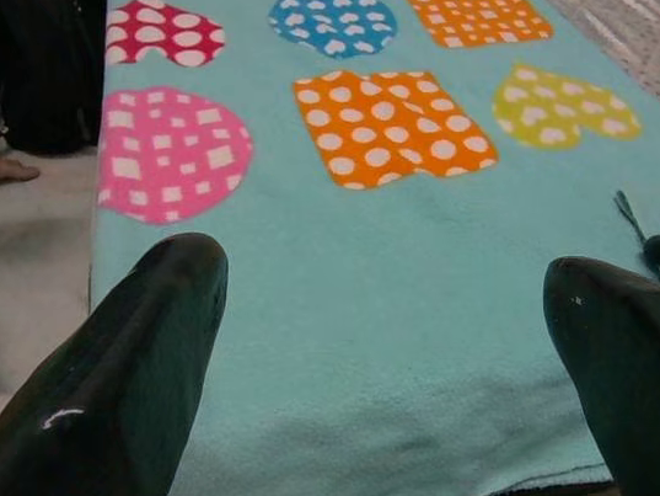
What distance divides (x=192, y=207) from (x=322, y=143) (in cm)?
11.1

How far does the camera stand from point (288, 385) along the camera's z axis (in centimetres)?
25.9

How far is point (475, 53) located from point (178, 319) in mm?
480

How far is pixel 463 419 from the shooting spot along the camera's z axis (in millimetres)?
259

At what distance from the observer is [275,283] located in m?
0.30

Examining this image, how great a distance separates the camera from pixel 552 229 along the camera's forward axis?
0.33 m

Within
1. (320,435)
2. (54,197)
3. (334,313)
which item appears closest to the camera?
(320,435)

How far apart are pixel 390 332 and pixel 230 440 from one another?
0.325 ft

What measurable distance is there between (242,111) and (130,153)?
93mm

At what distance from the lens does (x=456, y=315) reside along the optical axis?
28.8 centimetres

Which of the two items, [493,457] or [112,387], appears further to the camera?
[493,457]

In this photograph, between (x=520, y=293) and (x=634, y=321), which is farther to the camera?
(x=520, y=293)

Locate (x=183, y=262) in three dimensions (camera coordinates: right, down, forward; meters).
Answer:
(-0.024, 0.002, 0.085)

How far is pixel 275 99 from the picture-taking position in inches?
16.39

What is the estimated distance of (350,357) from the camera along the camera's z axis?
0.27m

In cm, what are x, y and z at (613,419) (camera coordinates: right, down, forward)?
(4.4, 2.6, 7.5)

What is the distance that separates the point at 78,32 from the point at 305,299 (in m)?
0.75

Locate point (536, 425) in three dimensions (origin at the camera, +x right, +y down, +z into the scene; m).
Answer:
(0.112, 0.096, 0.267)

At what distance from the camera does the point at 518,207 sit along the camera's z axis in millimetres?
346

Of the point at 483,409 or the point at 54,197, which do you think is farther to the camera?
the point at 54,197

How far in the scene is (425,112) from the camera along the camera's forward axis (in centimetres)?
41.5

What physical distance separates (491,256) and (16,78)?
0.87 metres

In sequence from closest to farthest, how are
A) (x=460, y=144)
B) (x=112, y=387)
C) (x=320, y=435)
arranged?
1. (x=112, y=387)
2. (x=320, y=435)
3. (x=460, y=144)
